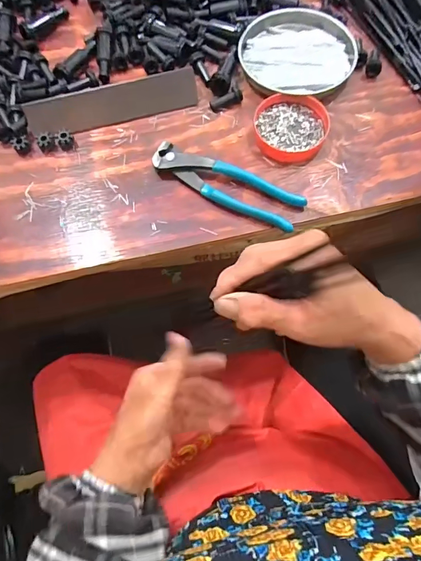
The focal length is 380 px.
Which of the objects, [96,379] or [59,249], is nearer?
[59,249]

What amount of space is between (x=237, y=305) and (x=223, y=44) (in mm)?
371

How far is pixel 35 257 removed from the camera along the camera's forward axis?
15.30 inches

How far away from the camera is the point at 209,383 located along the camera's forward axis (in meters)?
0.384

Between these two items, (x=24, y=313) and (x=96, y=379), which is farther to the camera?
(x=24, y=313)

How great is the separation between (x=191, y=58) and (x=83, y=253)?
10.55 inches

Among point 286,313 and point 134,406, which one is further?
point 134,406

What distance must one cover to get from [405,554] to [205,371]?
22.3 cm

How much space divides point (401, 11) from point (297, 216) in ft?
1.001

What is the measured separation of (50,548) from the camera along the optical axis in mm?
288

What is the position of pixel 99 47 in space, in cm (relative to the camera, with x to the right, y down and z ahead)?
(-13.3, -27.8, 47.1)

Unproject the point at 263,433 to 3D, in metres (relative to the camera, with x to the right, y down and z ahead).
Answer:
(0.063, 0.184, 0.448)

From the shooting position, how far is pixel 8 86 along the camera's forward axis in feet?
1.498

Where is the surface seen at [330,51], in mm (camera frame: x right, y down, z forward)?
(143, -272, 469)

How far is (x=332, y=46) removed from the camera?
0.474 metres

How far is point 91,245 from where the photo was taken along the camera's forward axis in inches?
15.40

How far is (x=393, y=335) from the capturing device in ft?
0.847

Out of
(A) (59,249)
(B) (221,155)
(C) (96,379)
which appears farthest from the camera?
(C) (96,379)

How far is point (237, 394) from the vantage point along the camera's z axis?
61.0 centimetres

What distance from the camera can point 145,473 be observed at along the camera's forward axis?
33.9 centimetres

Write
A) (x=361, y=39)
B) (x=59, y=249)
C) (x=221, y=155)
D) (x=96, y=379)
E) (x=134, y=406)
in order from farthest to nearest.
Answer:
1. (x=96, y=379)
2. (x=361, y=39)
3. (x=221, y=155)
4. (x=59, y=249)
5. (x=134, y=406)

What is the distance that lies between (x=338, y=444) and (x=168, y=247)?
30.6 centimetres

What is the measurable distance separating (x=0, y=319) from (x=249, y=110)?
993 mm
